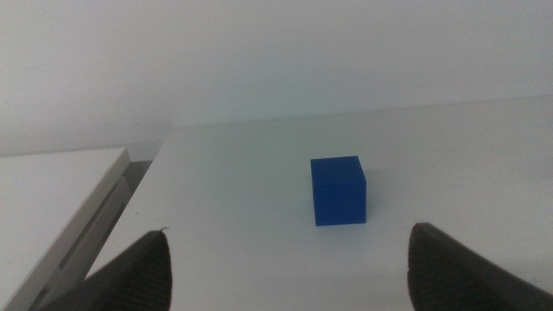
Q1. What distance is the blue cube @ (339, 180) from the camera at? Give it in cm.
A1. 37.1

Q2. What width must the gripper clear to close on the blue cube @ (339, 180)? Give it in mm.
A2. 50

